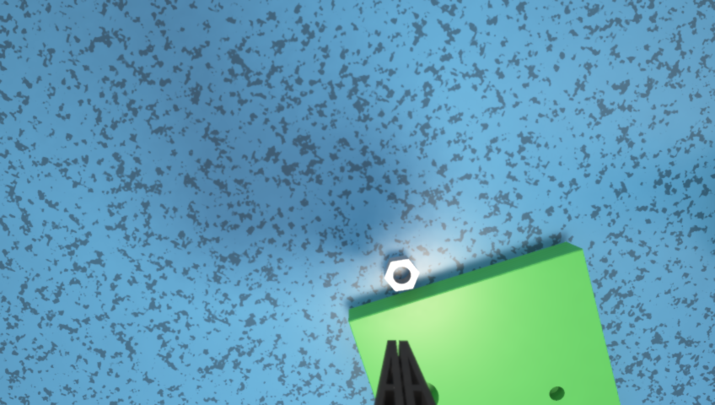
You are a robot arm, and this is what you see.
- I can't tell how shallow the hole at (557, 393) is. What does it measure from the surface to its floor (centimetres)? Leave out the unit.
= 0.6
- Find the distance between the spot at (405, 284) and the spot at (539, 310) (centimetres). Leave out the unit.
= 7.0
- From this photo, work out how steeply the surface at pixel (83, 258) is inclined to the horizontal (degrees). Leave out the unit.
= 0
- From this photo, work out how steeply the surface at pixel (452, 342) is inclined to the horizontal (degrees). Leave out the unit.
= 0
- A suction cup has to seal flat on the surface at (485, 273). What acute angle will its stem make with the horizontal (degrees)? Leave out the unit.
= 0
